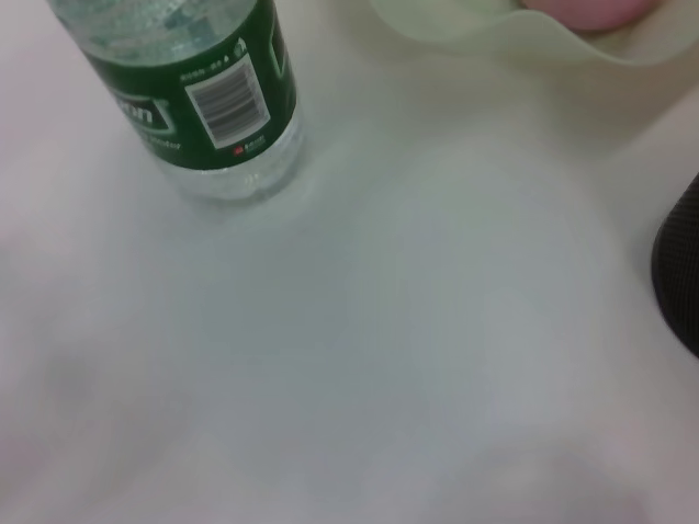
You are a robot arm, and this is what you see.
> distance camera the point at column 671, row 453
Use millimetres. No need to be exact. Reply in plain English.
Maybe 205 millimeters.
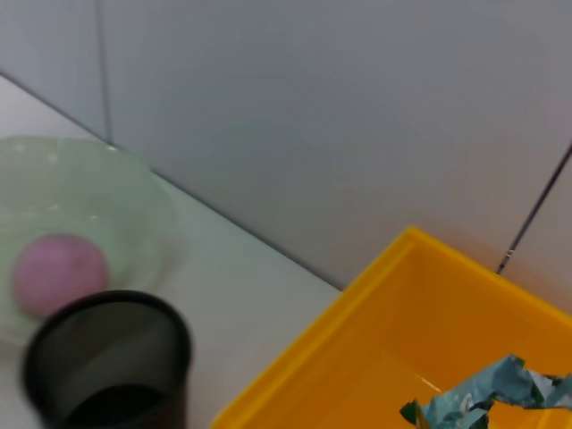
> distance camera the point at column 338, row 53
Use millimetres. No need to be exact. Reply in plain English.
Maybe 349 millimeters.
